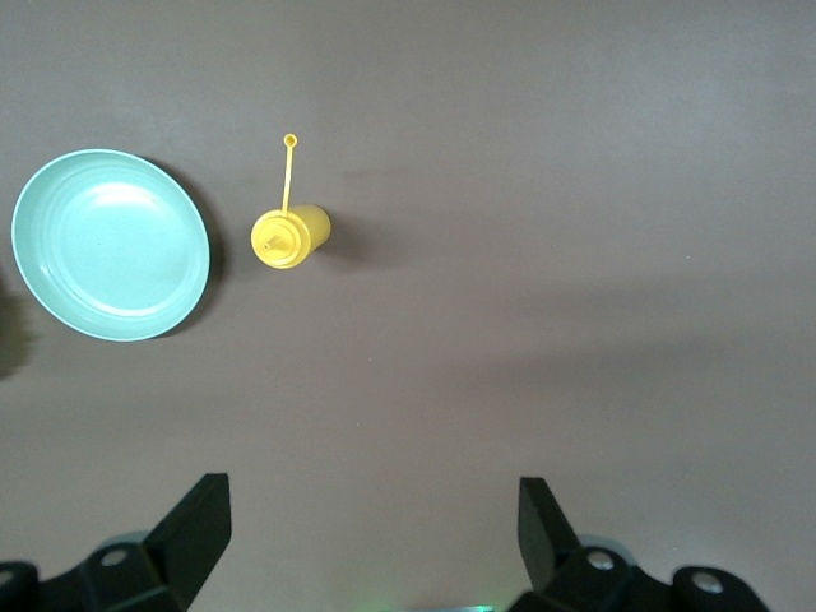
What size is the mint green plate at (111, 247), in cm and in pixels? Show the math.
Real size ~ 19.9 cm
Opposite edges: (38, 172), (184, 318)
Size in the image = sqrt((184 - 38)**2 + (318 - 172)**2) = 206 px
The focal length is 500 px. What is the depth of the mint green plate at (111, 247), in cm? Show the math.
Depth = focal length * real size / size in the image = 500 * 19.9 / 206 = 48.3 cm
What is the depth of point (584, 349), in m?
0.580
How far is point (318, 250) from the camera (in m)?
0.541
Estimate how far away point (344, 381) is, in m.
0.578
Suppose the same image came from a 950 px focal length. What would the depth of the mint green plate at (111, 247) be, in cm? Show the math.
Depth = focal length * real size / size in the image = 950 * 19.9 / 206 = 91.8 cm
